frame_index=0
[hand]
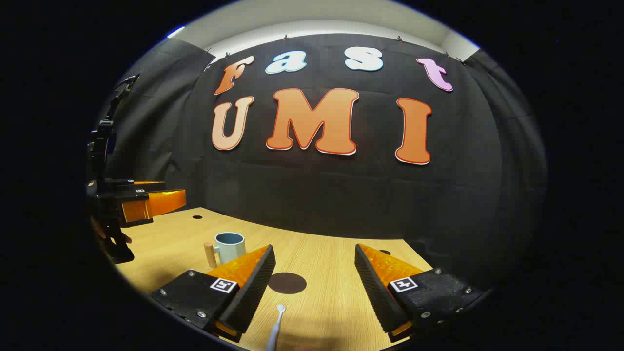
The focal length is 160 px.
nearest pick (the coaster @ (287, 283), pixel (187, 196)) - the coaster @ (287, 283)
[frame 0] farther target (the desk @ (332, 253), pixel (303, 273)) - the desk @ (332, 253)
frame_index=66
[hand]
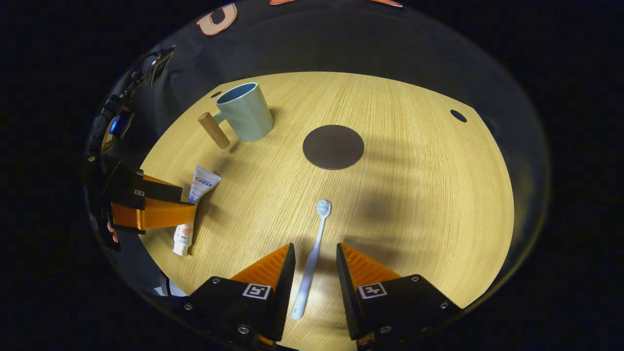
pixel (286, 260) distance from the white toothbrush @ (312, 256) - 1.6in
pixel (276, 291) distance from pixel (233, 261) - 4.5in
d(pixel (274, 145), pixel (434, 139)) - 11.1in
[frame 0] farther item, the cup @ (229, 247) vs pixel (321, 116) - pixel (321, 116)
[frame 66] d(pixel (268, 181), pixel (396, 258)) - 7.5in
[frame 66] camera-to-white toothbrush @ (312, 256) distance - 5.6in
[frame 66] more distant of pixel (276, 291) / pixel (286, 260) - pixel (286, 260)
